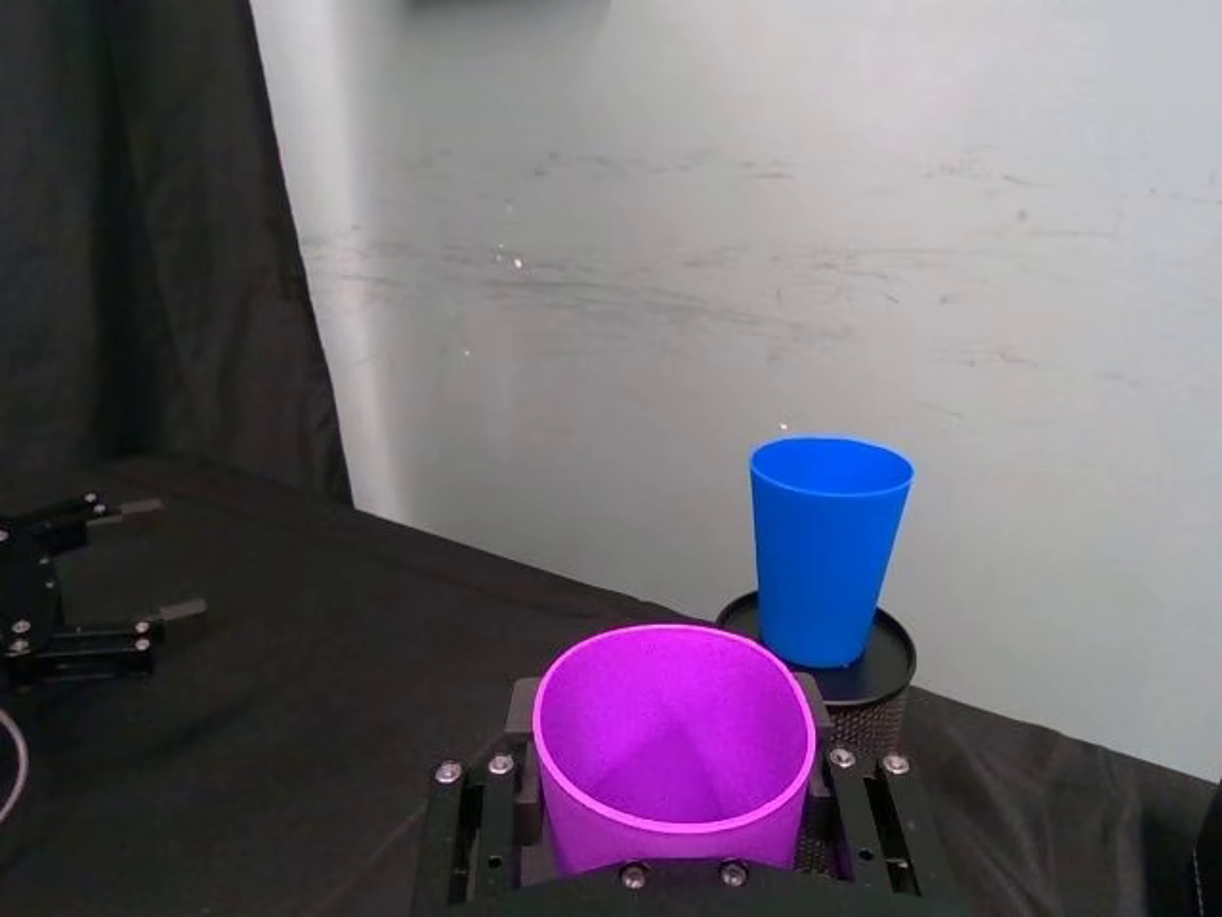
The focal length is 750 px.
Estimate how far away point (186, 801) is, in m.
0.365
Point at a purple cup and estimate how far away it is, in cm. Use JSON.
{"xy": [673, 726], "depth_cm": 16.4}
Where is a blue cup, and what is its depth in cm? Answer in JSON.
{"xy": [825, 568], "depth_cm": 28.5}
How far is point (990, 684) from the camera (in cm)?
73.0
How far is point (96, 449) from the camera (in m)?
0.789
